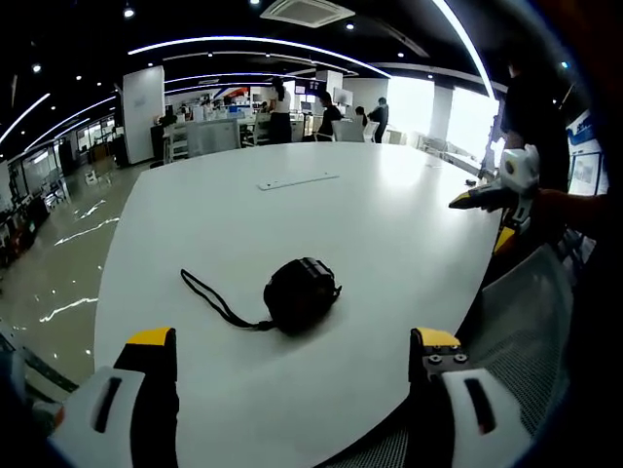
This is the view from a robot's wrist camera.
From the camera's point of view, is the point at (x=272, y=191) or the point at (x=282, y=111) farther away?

The point at (x=282, y=111).

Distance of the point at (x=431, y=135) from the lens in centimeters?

Approx. 409.7 centimetres.

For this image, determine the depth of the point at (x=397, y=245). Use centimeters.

Approx. 41.1 centimetres.

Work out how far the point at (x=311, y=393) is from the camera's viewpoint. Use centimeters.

Approx. 18.1 centimetres.

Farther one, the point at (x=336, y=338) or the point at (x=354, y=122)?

The point at (x=354, y=122).

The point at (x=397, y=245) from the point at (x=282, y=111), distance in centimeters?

Approx. 310.3 centimetres.

